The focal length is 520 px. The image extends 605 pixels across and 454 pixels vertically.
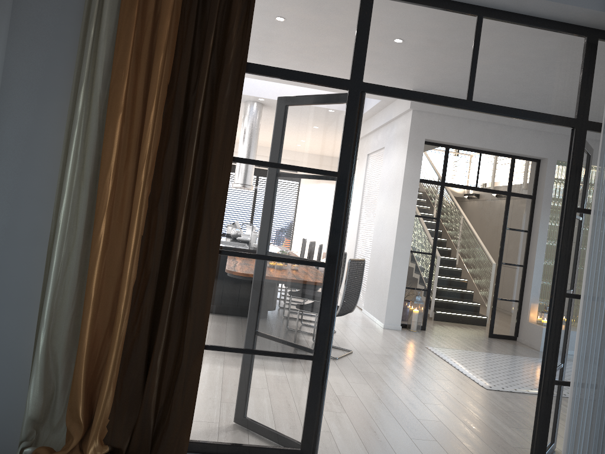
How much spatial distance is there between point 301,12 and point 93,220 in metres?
1.58

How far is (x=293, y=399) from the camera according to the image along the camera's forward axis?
2.92 metres

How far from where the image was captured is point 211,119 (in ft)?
8.29

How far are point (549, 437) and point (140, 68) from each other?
10.1 feet

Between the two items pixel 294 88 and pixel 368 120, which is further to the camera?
pixel 368 120

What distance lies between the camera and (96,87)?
8.20ft

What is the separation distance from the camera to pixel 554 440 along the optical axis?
312 cm

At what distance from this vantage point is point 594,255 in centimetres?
286

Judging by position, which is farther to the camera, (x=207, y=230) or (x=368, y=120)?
(x=368, y=120)

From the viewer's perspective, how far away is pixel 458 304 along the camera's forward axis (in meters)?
8.94

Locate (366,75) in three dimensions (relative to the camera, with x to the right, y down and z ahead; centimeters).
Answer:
(36, -78, 297)

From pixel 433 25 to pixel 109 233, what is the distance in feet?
6.93

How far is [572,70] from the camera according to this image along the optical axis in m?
3.13

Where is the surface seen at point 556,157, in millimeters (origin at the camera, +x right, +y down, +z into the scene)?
(3682, -808, 7600)

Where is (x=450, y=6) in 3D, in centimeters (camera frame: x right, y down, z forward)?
(85, -119, 302)

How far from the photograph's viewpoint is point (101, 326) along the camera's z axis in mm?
2483

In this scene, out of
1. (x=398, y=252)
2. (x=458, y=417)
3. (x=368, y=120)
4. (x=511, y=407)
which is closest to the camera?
(x=458, y=417)

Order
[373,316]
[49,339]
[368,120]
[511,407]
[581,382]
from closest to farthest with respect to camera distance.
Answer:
[49,339], [581,382], [511,407], [373,316], [368,120]

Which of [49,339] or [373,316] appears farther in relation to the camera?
[373,316]

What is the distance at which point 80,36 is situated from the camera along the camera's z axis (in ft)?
8.26

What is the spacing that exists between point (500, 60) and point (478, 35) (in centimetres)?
19

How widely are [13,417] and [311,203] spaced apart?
182 cm

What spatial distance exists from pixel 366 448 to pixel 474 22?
2628mm
